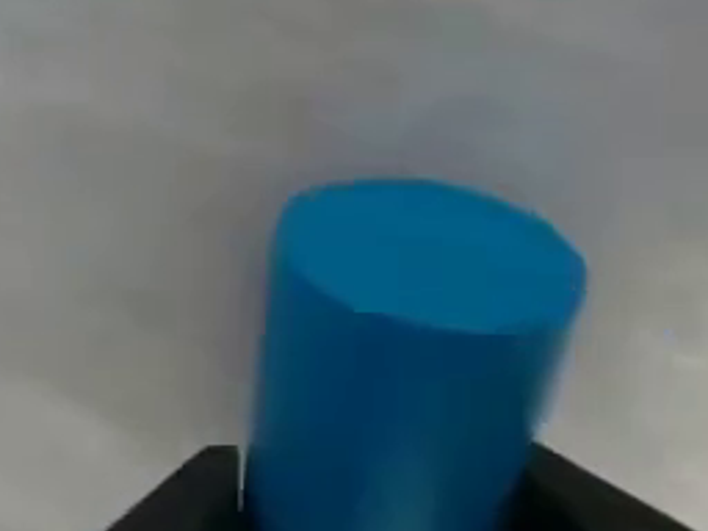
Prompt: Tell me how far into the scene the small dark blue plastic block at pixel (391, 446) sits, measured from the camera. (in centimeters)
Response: 8.3 cm.

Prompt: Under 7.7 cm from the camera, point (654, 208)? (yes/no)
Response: No.

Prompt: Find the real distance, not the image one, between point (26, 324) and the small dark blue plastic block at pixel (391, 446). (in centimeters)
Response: 5.9 cm.

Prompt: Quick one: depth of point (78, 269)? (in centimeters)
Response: 11.3 cm.

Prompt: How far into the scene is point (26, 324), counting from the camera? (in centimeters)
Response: 11.8 cm.

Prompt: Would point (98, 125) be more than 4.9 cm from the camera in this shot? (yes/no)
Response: Yes.

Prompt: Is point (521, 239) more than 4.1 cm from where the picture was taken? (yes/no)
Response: Yes.

